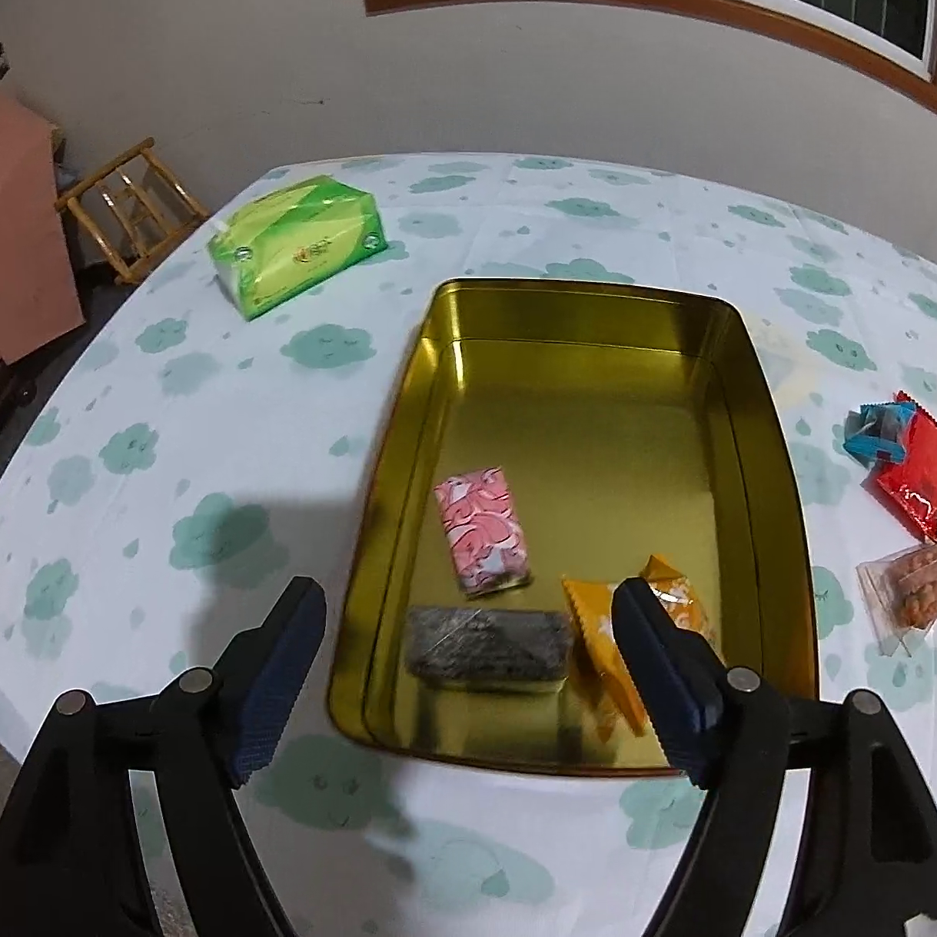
Prompt: Let's figure out how wide the pink foil-wrapped snack at x=485, y=536 is.
Response: approx. 30 mm

Prompt: Quick question, how long is the pink foil-wrapped snack at x=485, y=536?
Response: approx. 52 mm

Prompt: What depth would a depth sensor at the camera report for the green tissue pack at x=293, y=237?
Response: approx. 319 mm

Prompt: Measure how far the green tissue pack at x=293, y=237 and the pink foil-wrapped snack at x=485, y=536 are from each other.
Response: approx. 278 mm

